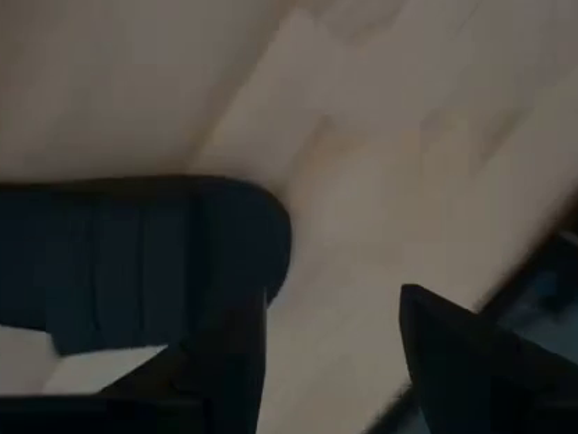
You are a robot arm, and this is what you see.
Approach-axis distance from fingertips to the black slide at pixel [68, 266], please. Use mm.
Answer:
Approximately 102mm.
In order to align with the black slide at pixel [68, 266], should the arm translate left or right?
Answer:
Left.
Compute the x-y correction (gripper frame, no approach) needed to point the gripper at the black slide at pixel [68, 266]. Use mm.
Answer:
120mm left / 36mm down.
